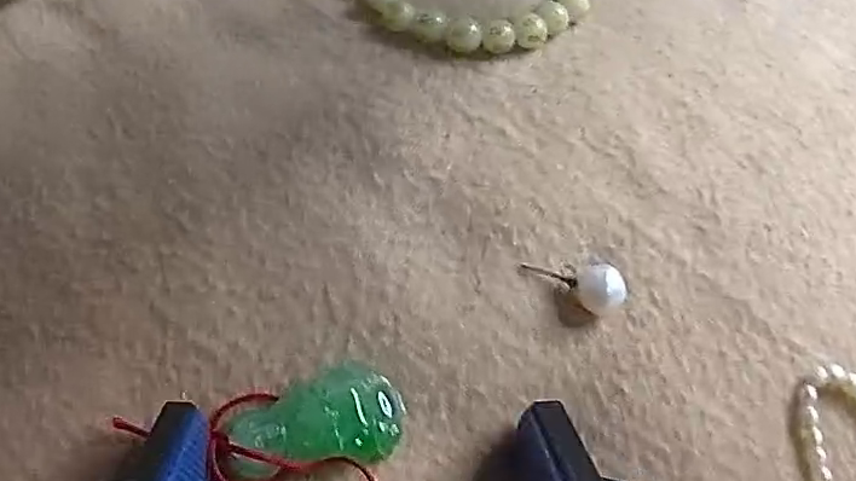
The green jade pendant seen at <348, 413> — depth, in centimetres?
The green jade pendant seen at <348, 413> sits about 11.6 centimetres away.
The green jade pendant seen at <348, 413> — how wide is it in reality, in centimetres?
About 1.4 centimetres across.
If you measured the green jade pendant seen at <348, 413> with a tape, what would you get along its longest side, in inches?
around 1.0 inches
